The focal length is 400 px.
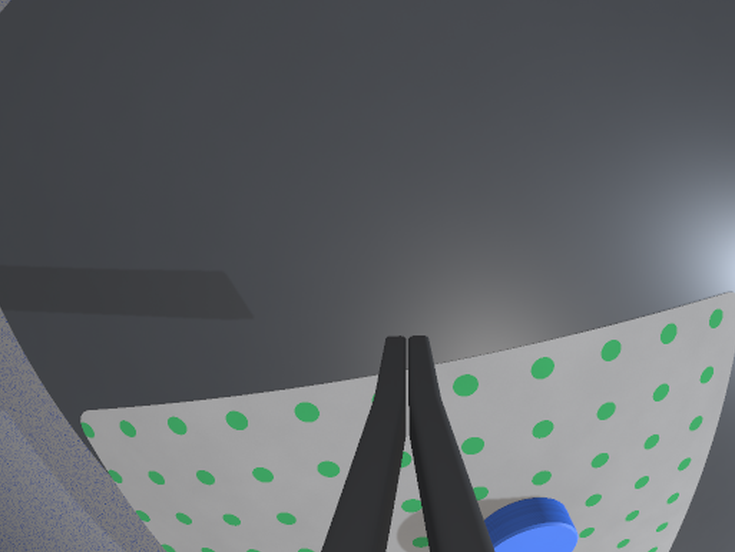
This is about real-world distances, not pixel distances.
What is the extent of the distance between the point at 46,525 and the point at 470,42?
243.2 cm

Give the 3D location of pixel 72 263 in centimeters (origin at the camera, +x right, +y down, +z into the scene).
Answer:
(-13.0, -0.7, 14.2)

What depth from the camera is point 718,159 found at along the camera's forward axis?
119 mm

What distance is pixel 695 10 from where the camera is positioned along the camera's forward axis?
101mm

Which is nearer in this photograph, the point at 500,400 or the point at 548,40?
the point at 548,40

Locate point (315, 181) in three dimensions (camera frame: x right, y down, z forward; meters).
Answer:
(-0.018, -0.032, 0.131)

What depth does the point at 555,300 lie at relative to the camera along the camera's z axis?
0.457 ft

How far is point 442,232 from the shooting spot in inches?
5.28

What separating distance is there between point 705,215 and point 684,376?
8.0 cm

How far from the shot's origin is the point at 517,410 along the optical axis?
153 mm

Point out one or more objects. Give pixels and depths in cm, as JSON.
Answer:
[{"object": "cylinder", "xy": [530, 536], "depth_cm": 15.0}]

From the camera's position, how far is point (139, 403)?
16.0 centimetres

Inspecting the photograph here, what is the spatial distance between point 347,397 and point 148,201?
10.9 cm

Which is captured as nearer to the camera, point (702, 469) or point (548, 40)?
point (548, 40)

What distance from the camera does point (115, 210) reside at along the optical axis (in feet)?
0.44

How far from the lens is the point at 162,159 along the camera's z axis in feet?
0.43

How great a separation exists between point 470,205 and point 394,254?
3.1 cm
